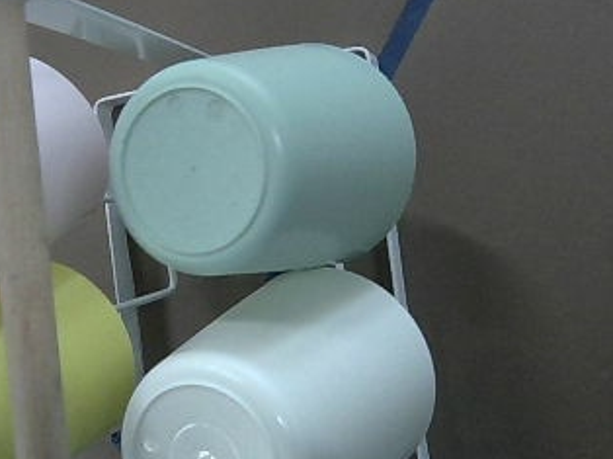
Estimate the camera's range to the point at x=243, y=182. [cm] about 23.4 centimeters
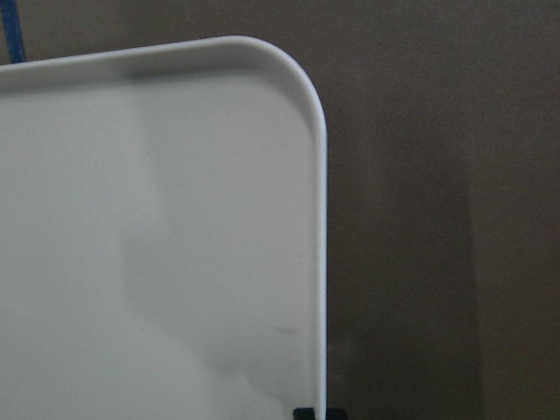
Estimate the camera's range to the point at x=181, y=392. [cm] about 18.8 centimeters
